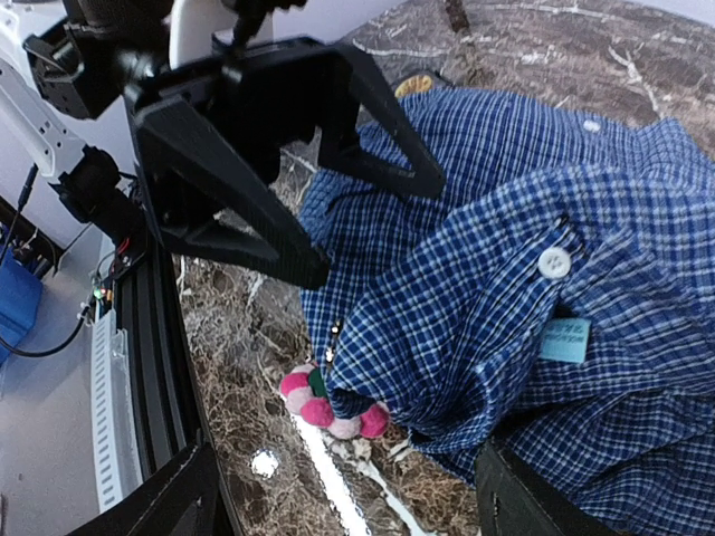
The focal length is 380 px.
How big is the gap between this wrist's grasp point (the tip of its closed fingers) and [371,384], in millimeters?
35

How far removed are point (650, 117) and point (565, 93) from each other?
0.285ft

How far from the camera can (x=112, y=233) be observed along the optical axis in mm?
466

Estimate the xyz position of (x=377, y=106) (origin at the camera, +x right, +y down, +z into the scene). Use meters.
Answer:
(0.013, -0.071, 0.156)

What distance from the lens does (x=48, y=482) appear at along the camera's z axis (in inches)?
11.51

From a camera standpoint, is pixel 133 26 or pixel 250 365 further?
pixel 250 365

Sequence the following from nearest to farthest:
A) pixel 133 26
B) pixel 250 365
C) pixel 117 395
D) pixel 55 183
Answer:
pixel 133 26
pixel 250 365
pixel 117 395
pixel 55 183

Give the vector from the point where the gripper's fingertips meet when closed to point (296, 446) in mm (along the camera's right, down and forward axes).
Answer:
(-32, 59, 128)

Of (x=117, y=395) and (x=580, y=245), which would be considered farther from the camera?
(x=117, y=395)

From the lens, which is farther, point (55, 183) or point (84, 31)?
point (55, 183)

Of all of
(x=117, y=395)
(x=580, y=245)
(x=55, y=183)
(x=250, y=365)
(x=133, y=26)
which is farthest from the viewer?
(x=55, y=183)

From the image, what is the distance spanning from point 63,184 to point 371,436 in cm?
44.9

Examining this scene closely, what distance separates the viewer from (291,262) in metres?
0.12

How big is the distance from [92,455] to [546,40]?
67.2 centimetres

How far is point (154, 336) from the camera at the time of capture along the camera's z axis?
1.149 feet

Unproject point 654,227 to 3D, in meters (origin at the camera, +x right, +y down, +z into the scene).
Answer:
(0.103, -0.014, 0.100)

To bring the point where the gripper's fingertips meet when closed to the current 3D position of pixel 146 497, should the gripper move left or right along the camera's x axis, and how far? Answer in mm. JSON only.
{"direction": "left", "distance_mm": 41}

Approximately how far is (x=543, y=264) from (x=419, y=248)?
0.159ft

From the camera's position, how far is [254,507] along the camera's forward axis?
20.7cm

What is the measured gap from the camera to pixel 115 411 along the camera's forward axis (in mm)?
308

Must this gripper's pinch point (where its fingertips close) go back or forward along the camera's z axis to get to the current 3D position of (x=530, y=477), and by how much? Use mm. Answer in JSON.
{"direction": "back", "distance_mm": 23}

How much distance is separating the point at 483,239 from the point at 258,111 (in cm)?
10.3

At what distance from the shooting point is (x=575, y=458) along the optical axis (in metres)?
0.13

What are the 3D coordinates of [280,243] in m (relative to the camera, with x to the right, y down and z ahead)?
(-0.021, -0.008, 0.117)

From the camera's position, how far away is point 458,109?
0.22 metres

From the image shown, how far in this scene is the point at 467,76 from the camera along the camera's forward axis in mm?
375

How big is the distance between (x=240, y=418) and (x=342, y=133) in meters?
0.20
